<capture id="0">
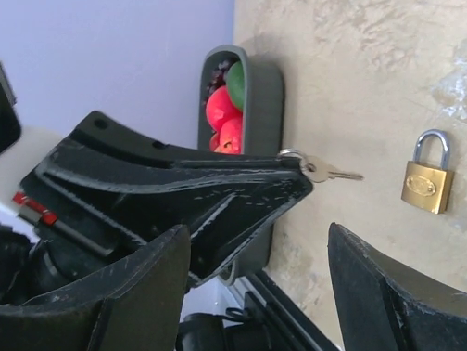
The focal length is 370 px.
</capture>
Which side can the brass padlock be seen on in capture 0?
right
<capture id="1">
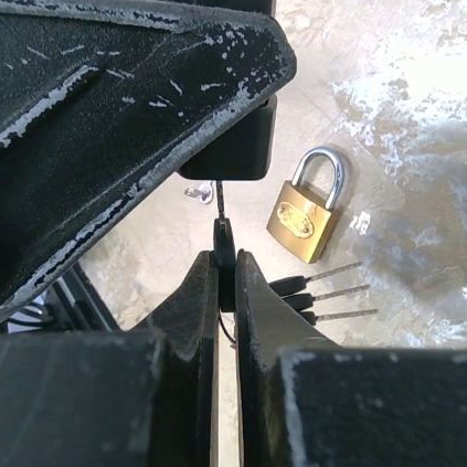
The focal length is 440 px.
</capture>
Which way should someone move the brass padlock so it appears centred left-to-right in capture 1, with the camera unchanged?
left
